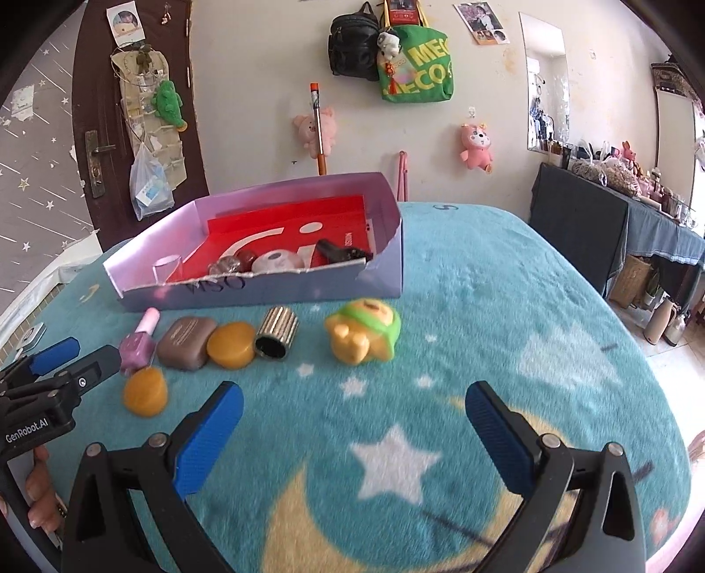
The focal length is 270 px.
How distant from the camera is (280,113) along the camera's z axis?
101.8cm

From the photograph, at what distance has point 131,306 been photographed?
0.226 m

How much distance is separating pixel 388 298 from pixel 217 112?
1.449 m

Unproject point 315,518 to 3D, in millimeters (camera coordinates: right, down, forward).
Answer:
(-17, 94, 92)

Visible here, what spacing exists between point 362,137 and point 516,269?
44.49 inches

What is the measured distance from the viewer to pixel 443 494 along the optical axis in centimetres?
9.6

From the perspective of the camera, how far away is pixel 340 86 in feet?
3.046

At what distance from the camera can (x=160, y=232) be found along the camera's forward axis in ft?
0.969

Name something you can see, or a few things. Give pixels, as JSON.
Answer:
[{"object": "green bag", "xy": [419, 66]}]

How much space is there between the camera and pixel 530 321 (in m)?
0.179

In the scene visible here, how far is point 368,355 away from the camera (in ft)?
0.505

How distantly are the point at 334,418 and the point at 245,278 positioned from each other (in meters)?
0.125

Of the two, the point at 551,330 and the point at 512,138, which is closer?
the point at 551,330

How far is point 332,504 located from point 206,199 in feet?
1.442

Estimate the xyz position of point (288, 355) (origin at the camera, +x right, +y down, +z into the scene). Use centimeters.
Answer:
(-4.4, 3.3, 17.5)

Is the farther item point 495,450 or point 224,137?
point 224,137

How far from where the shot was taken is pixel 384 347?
15.1 centimetres

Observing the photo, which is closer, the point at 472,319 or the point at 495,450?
the point at 495,450
